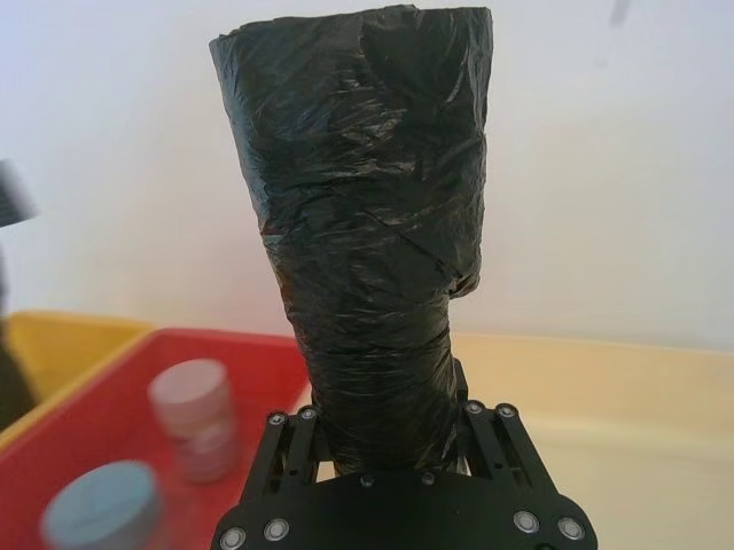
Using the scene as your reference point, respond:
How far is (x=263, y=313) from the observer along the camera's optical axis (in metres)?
0.506

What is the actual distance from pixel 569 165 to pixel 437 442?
27.1 cm

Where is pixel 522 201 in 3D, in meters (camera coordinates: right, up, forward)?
(0.123, 0.059, 0.360)

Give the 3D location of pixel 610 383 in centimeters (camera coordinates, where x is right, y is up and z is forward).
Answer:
(19.2, -8.6, 35.5)

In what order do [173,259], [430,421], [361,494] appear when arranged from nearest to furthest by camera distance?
[361,494], [430,421], [173,259]

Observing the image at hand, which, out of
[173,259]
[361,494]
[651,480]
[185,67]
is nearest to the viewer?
[361,494]

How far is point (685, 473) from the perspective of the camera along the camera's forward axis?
0.322m

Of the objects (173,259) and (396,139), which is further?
(173,259)

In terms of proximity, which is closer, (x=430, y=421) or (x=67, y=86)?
(x=430, y=421)

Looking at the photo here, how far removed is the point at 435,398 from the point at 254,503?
55mm

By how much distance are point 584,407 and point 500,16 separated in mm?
305

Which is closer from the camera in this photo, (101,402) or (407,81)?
(407,81)

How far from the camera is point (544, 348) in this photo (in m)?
0.367

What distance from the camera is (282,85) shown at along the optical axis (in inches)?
3.29

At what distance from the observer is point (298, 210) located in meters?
0.096

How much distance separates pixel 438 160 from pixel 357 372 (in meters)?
0.058

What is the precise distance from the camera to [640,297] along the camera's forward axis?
0.358 m

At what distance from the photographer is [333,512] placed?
0.102 m

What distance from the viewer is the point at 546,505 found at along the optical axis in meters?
0.101

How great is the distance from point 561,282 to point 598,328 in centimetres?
5.2

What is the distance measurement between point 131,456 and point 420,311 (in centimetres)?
34.8

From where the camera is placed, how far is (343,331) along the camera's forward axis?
11.1cm

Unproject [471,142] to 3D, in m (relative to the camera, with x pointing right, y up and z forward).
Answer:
(0.022, 0.028, 0.095)
